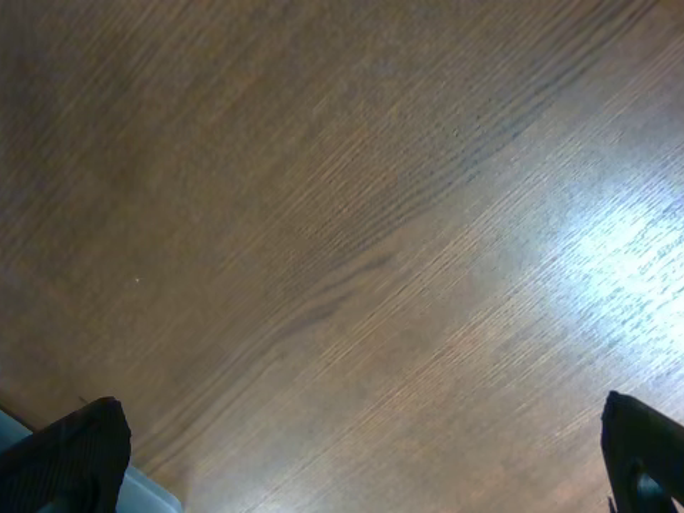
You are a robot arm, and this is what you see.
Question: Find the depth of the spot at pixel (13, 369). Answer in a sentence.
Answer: The z-distance from the camera to the spot at pixel (13, 369) is 32.1cm.

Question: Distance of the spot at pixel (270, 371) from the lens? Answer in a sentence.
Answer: The camera is separated from the spot at pixel (270, 371) by 31.9cm.

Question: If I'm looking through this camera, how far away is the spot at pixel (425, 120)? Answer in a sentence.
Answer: In camera coordinates, the spot at pixel (425, 120) has a depth of 27.5cm.

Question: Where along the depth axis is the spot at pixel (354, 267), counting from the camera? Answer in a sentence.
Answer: The depth of the spot at pixel (354, 267) is 29.9cm.

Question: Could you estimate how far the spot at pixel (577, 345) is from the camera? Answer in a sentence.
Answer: The distance between the lens and the spot at pixel (577, 345) is 31.2cm.

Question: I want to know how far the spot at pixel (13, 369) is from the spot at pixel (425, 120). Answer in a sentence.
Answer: The Euclidean distance from the spot at pixel (13, 369) to the spot at pixel (425, 120) measures 32.4cm.

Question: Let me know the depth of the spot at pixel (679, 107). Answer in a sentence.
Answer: The spot at pixel (679, 107) lies at roughly 27.2cm from the camera.

